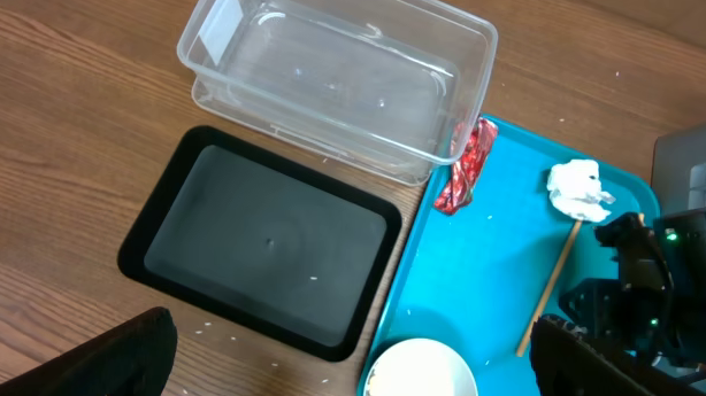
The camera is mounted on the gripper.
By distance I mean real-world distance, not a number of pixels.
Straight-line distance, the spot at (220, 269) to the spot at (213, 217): 61 mm.
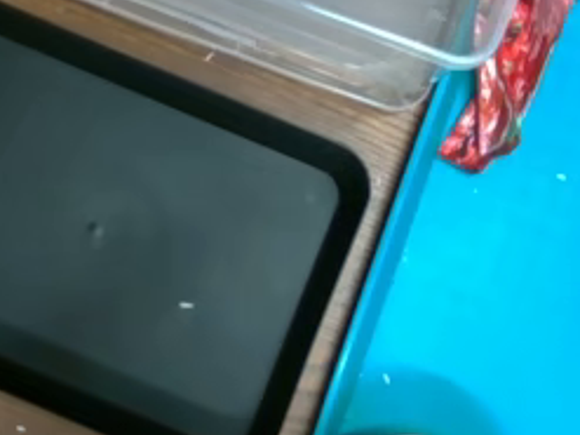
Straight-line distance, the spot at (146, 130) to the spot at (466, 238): 197 mm.
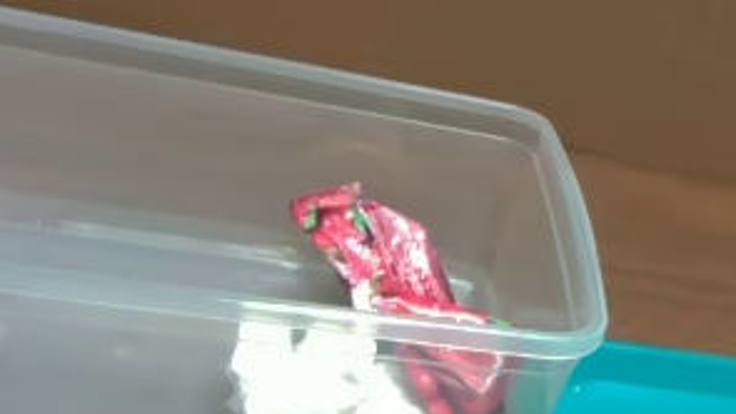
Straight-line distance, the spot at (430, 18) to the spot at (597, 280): 355 mm.
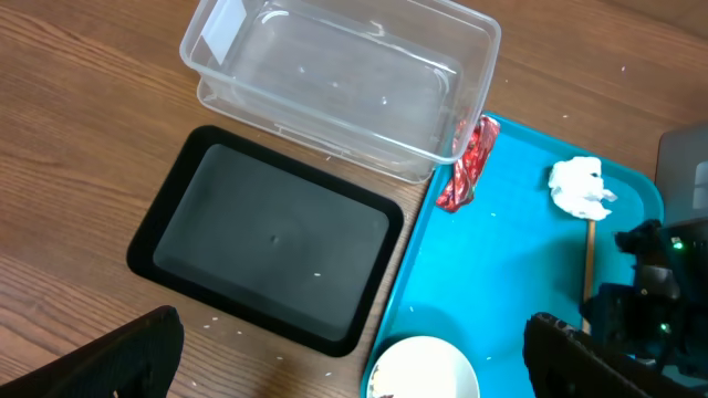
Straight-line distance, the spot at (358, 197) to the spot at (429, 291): 144 mm.
